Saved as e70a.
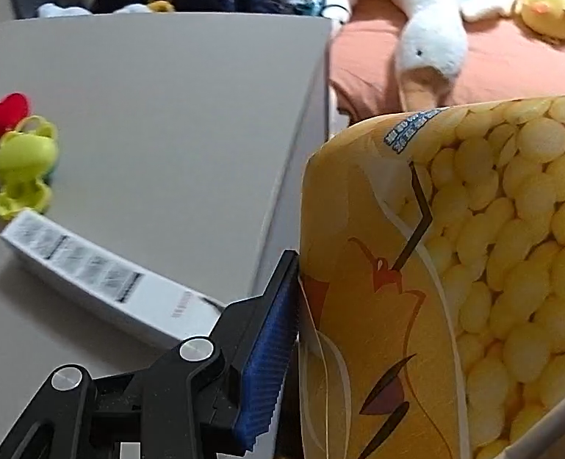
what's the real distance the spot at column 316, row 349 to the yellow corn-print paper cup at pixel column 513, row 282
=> 5.0 cm.
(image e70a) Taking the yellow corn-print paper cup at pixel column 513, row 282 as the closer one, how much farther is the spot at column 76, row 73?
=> 33.3 cm.
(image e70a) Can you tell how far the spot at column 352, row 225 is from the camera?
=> 9.6 cm.
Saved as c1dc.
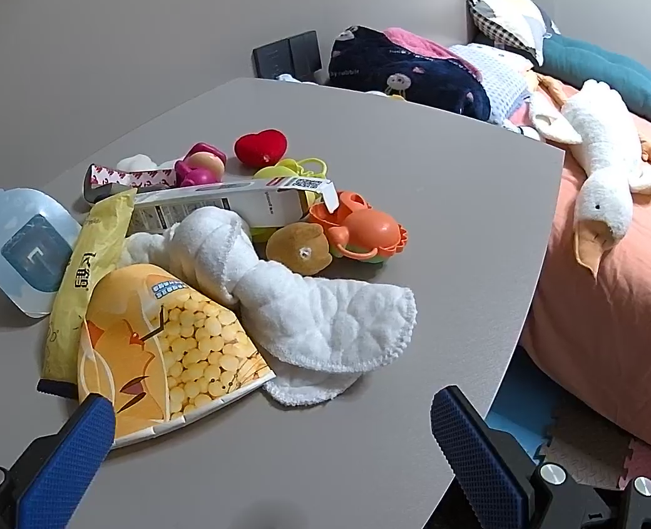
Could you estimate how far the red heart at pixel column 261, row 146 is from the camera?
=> 33.1 cm.
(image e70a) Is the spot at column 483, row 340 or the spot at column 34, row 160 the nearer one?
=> The spot at column 483, row 340.
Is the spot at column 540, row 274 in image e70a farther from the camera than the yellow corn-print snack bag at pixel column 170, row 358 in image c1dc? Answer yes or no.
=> No.
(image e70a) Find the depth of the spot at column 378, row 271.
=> 8.8 cm.
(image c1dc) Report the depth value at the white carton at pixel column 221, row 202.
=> 23.5 cm.
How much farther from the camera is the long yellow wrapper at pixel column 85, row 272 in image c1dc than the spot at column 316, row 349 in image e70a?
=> 10.0 cm.
